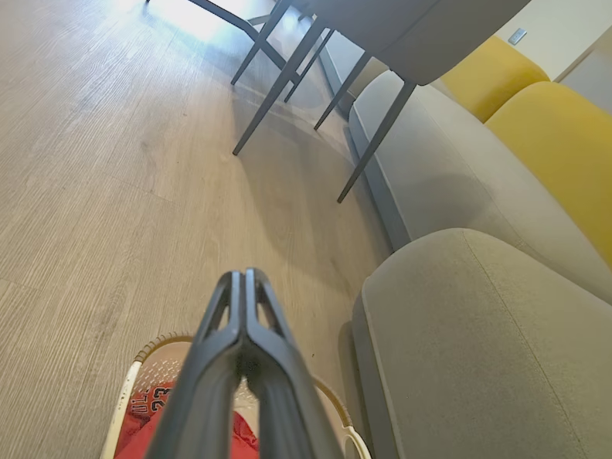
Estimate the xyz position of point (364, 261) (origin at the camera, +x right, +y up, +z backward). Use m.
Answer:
(0.160, -0.090, -1.104)

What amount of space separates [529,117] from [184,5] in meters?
1.70

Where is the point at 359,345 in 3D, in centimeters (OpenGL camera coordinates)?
(10.2, -22.7, -75.6)

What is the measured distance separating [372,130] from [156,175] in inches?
38.30

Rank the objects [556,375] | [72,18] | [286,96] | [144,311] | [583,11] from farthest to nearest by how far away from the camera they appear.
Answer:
[583,11], [286,96], [72,18], [144,311], [556,375]

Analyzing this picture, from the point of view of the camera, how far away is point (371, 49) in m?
0.98

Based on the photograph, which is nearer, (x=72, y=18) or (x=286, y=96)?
(x=72, y=18)

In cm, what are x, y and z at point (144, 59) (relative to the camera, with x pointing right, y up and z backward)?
(-53.0, 56.5, -118.3)

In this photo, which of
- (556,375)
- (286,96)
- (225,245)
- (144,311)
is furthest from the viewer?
(286,96)

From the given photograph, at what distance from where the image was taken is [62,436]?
1.348 feet

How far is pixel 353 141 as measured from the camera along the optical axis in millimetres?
1684

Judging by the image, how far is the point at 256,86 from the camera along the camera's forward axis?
1.55m

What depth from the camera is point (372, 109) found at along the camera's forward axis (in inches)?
64.13

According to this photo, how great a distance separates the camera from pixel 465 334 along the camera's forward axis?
22.63 inches

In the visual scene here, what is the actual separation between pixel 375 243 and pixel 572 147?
1.00m

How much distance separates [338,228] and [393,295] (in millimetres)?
455

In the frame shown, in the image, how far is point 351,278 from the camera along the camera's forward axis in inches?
39.76

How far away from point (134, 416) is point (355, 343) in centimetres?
46.0

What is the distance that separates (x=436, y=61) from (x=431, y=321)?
27.67 inches

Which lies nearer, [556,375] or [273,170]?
[556,375]

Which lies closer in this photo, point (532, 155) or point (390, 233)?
point (390, 233)

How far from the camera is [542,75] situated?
6.648 feet

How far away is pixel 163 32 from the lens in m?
1.41
